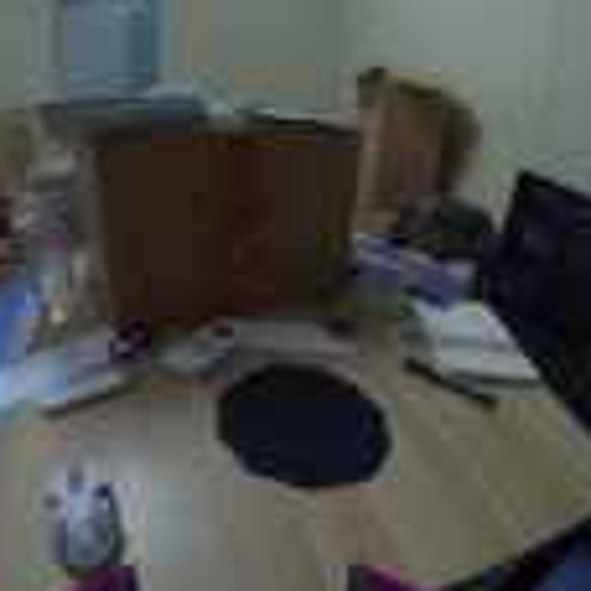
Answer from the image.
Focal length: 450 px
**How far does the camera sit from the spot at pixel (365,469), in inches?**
17.9 in

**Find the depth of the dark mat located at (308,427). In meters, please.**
0.507 m

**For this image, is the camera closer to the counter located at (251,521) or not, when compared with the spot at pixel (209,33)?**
yes

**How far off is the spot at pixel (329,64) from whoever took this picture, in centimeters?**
372.7 cm

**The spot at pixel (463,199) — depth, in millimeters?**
2414 mm

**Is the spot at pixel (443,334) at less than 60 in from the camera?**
yes

